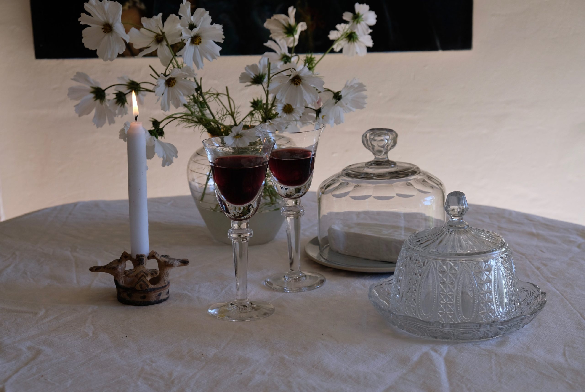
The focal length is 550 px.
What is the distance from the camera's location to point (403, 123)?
2355 millimetres

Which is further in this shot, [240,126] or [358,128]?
[358,128]

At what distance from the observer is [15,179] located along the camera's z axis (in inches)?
93.2

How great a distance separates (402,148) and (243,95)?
0.73 meters

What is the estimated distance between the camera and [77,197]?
2404 millimetres

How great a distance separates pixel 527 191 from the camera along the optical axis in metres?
2.39

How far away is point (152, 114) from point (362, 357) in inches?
75.1

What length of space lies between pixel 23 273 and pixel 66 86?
163 centimetres

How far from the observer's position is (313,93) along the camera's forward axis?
0.82m

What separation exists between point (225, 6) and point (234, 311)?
1.78 metres

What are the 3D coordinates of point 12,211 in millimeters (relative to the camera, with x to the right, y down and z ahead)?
(-1231, 69, 2412)

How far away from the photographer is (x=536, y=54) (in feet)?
7.44

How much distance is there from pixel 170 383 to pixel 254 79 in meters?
0.52

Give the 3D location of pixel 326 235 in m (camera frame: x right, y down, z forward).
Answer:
(0.06, 0.07, 0.96)

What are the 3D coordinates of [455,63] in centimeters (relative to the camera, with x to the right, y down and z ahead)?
(68, -55, 229)

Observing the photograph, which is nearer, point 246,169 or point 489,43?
point 246,169

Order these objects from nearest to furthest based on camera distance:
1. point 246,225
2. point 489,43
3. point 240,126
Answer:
point 246,225, point 240,126, point 489,43

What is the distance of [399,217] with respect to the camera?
2.96 ft

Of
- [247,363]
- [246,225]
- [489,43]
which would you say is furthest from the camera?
[489,43]

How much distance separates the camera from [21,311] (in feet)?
2.36

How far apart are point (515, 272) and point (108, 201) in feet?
3.18

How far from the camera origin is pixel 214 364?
1.89 feet

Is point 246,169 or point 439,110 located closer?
point 246,169
